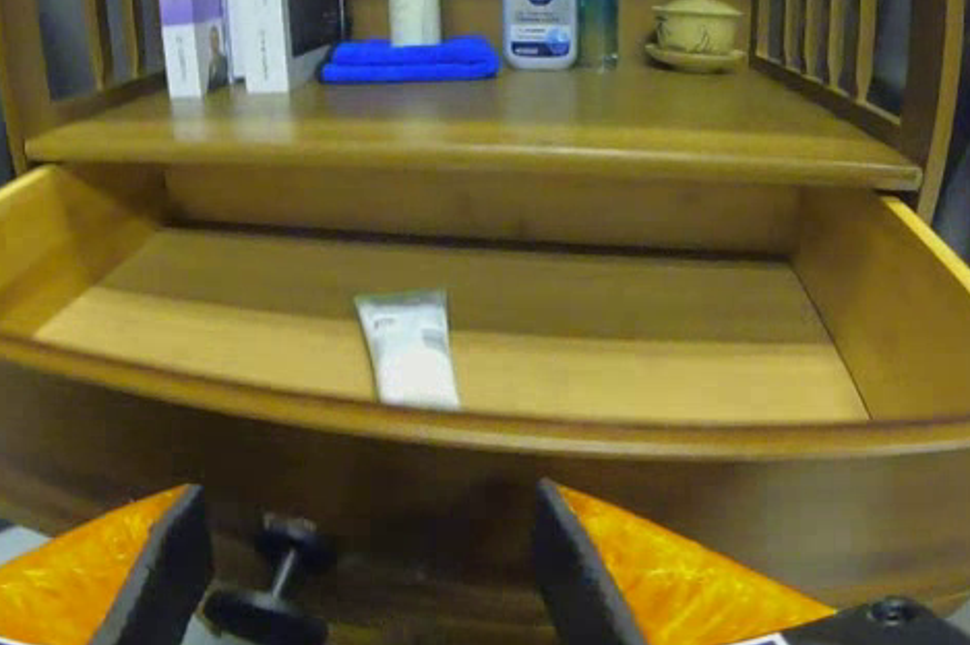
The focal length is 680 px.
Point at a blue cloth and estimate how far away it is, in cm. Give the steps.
Pixel: (365, 63)
Edge pixels: (325, 63), (496, 56)
Size in the image = sqrt((496 - 325)^2 + (63 - 56)^2) = 171 px
Actual size: about 13.1 cm
Depth = focal length * actual size / size in the image = 680 * 13.1 / 171 = 52.1 cm
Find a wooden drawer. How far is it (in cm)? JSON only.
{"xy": [743, 362], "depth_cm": 31.8}
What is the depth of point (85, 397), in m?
0.161
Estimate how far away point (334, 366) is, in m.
0.351
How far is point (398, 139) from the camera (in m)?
0.341
